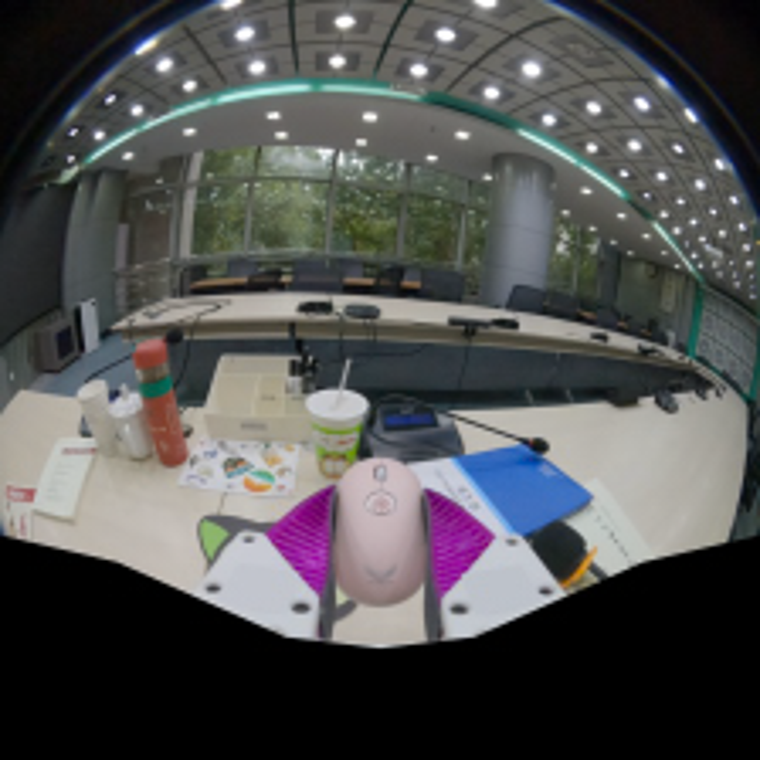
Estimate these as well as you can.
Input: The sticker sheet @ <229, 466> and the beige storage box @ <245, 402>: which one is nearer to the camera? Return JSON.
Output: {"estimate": "sticker sheet"}
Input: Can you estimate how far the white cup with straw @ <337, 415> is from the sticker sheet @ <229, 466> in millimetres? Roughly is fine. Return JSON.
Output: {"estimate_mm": 236}
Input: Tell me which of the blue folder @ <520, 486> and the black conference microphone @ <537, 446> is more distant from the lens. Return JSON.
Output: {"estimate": "black conference microphone"}
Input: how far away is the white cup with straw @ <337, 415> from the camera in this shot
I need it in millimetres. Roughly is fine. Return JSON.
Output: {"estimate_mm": 406}
